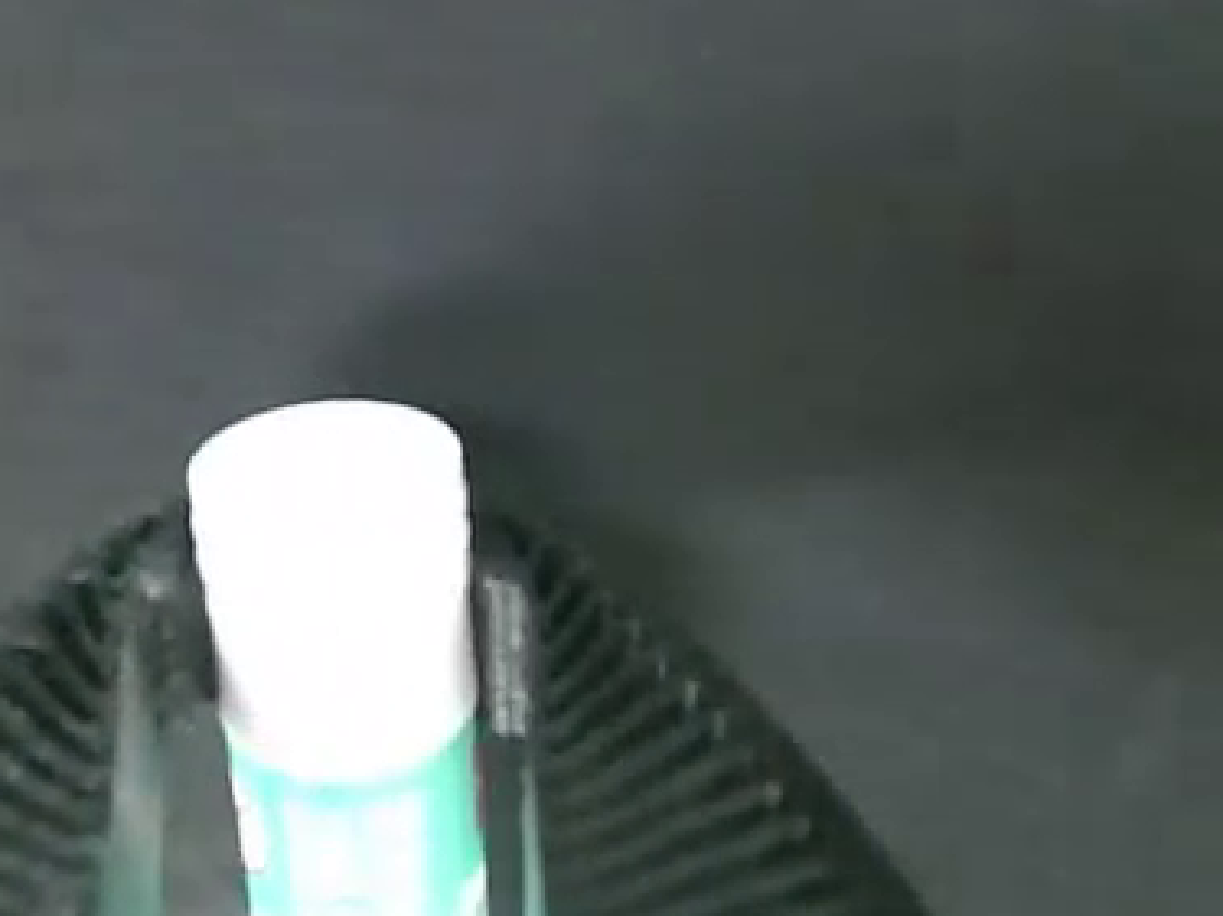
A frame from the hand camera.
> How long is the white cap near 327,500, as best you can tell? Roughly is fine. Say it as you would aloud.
three centimetres
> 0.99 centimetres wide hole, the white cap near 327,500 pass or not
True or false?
false
